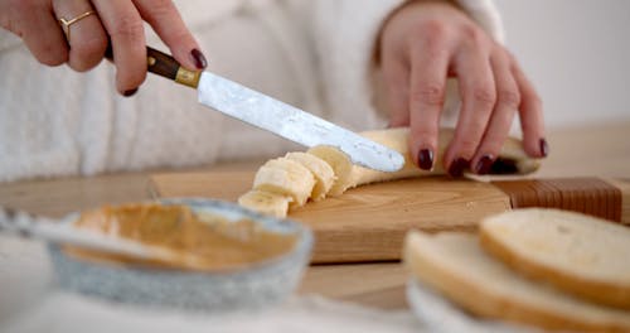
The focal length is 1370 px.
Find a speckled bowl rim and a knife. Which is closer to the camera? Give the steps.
Speckled bowl rim: pixel (221, 204), depth ≈ 68.1 cm
Knife: pixel (272, 115), depth ≈ 84.7 cm
Compare the depths: 68.1 < 84.7
Closer to the camera: speckled bowl rim
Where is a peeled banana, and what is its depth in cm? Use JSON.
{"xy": [344, 173], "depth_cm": 84.5}
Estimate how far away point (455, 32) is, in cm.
99.7
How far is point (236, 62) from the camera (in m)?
1.13
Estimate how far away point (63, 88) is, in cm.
103.8
